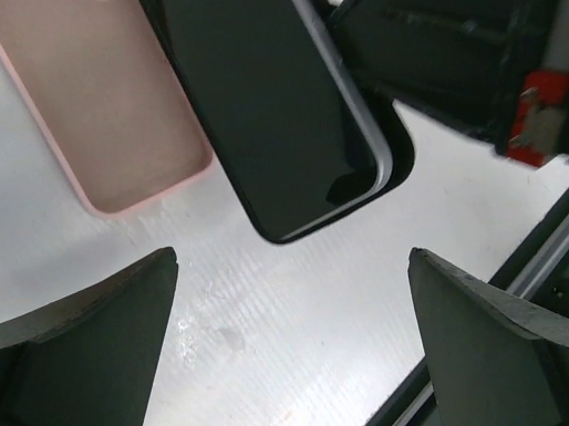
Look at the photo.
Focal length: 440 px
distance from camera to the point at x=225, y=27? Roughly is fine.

Roughly 7 in

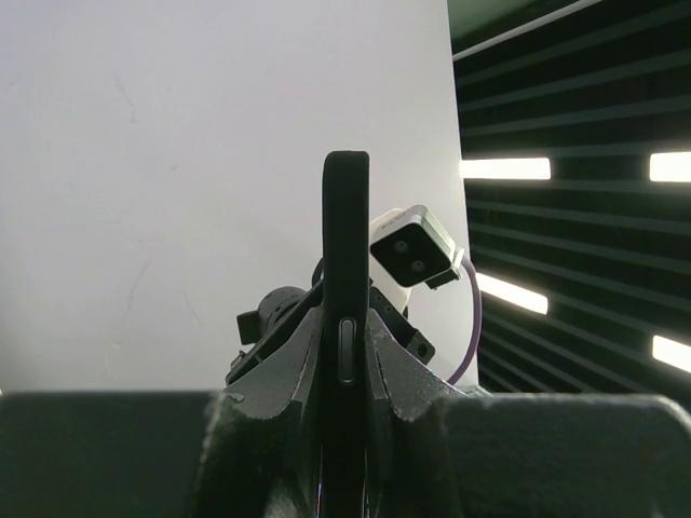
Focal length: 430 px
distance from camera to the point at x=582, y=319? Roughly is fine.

Roughly 92 in

